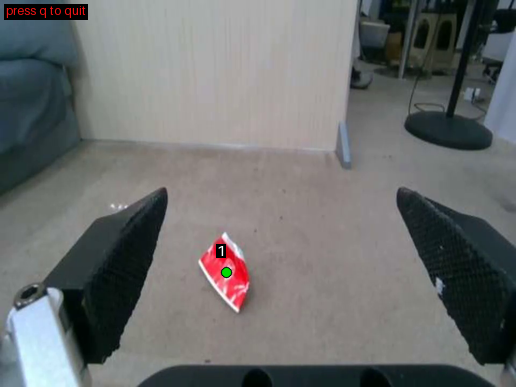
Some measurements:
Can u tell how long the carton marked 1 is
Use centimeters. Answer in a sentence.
It's 12.9 cm long.

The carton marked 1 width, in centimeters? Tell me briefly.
8.6 cm or so.

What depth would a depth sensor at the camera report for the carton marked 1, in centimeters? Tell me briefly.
Somewhere near 60.1 cm.

